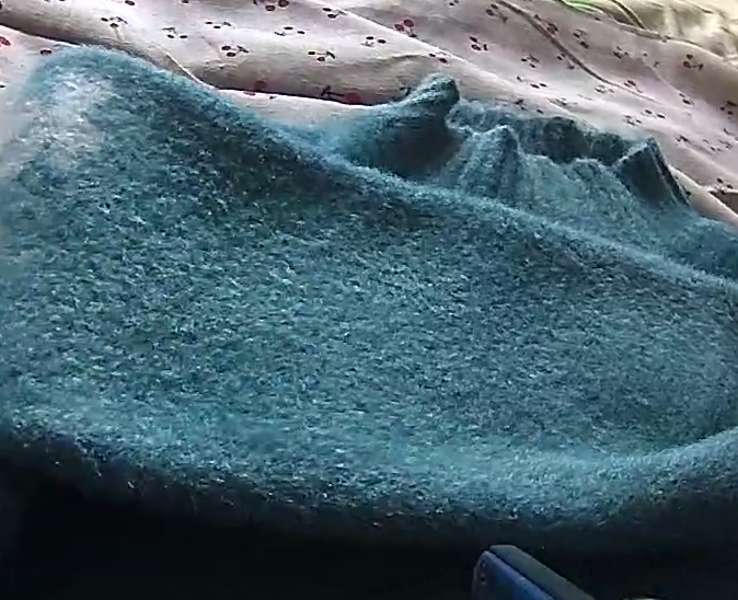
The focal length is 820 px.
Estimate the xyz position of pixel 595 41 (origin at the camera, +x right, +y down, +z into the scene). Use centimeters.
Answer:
(15.6, -17.3, 51.8)

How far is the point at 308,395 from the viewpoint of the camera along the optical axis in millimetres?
190

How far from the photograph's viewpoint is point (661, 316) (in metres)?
0.264

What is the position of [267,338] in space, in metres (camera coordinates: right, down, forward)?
(-0.025, 0.010, 0.204)

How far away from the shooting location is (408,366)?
215mm

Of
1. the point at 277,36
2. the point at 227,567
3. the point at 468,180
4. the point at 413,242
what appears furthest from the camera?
the point at 277,36

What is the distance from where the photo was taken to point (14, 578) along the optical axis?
5.99 inches

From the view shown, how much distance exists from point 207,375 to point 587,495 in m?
0.095

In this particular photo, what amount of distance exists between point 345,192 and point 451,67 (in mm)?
153

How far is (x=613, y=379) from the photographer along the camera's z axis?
238 mm

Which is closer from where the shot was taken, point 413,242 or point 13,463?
point 13,463

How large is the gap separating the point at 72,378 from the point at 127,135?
0.316 feet

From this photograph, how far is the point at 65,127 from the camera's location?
224mm

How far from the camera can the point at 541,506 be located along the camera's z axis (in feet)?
0.597

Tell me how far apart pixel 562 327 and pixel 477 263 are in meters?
0.033

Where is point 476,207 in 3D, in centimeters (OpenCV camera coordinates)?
(3.6, -3.1, 27.1)

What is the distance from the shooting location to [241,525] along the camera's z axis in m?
0.163

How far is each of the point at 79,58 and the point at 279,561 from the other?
17.9cm

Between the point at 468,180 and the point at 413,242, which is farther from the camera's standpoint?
the point at 468,180

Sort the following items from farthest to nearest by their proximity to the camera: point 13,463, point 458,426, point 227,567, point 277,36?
point 277,36, point 458,426, point 227,567, point 13,463

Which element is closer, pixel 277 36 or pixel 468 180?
pixel 468 180

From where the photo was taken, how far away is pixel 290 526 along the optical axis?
0.541 ft

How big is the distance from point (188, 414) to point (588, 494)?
96 mm
